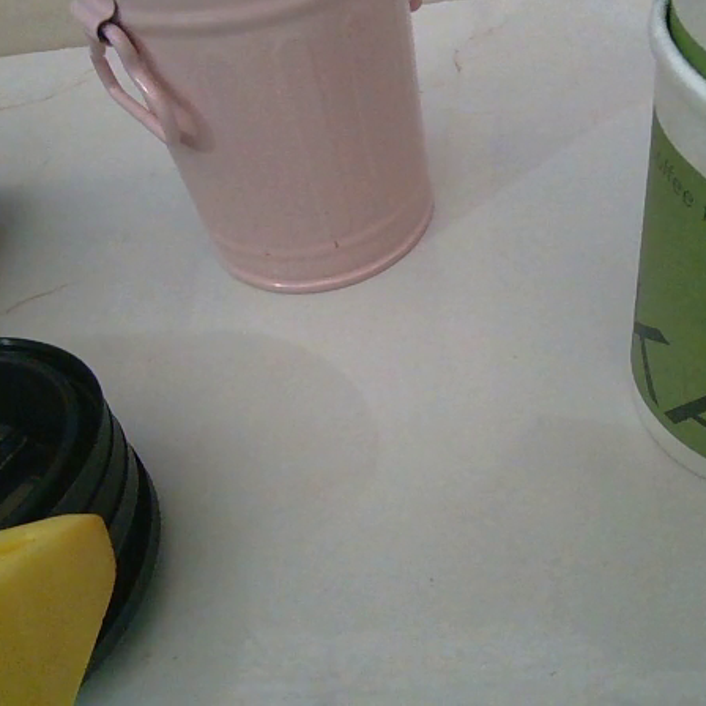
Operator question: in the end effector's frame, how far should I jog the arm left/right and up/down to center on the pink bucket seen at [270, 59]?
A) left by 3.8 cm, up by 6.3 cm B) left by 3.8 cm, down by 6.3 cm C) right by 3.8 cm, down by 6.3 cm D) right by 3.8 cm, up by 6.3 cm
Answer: A
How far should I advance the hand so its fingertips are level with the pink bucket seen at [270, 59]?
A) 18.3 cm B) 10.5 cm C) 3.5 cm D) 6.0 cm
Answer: B
